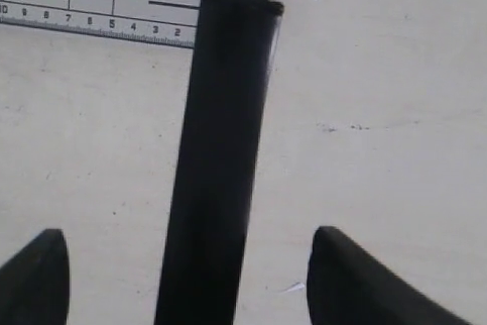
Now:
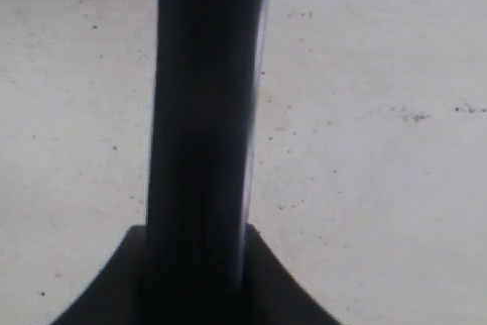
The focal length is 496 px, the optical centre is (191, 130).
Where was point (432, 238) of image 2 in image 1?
[333, 195]
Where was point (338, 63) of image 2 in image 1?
[289, 97]
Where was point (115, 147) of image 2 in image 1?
[160, 135]
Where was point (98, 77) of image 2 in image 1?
[153, 95]
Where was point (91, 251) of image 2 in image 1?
[143, 191]
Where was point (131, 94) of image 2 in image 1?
[172, 106]
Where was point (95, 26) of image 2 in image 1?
[154, 66]
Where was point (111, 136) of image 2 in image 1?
[158, 129]
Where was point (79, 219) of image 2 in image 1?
[137, 173]
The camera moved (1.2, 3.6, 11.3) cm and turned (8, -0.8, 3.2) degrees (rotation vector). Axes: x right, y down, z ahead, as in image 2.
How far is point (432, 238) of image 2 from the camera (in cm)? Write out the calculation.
Same point in image 1: (333, 195)
Lens distortion: small
Without the rotation = (333, 195) rotated by (-8, 0.8, -3.2) degrees = (350, 259)
Shift in x = 350 - 432 = -82 px
Pixels from centre = 350 - 191 = 159 px
Depth = (focal length * move right - pixels from centre * move ahead) / shift = (496 * 1.2 - 159 * 11.3) / (-82) = (595.2 - 1796.7) / (-82) = -1201.5 / (-82) = 14.7 cm
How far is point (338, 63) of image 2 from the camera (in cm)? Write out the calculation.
Same point in image 1: (289, 97)
Lens distortion: small
Without the rotation = (289, 97) rotated by (-8, 0.8, -3.2) degrees = (296, 161)
Shift in y = 161 - 63 = 98 px
Pixels from centre = 161 - 130 = 31 px
Depth = (focal length * move down - pixels from centre * move ahead) / shift = (496 * 3.6 - 31 * 11.3) / 98 = (1785.6 - 350.3) / 98 = 1435.3 / 98 = 14.6 cm
